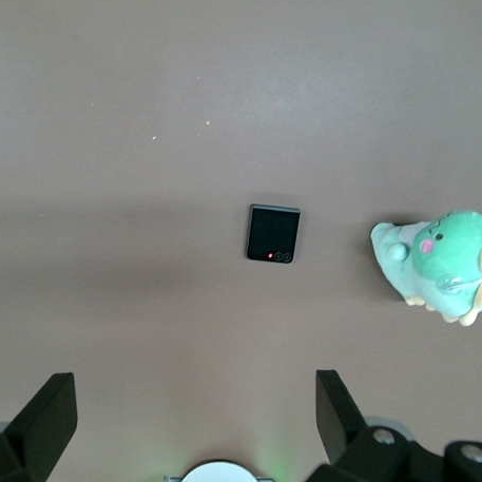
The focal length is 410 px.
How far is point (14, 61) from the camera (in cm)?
56.6
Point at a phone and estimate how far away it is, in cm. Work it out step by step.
Location: (273, 232)
Endpoints: (269, 261), (275, 207)
Apparent size = sqrt((275 - 269)^2 + (261 - 207)^2) = 54 px
True size ≈ 8.2 cm
Depth = focal length * true size / apparent size = 410 * 8.2 / 54 = 62.3 cm
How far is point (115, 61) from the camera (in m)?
0.566
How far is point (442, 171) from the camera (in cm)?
59.6
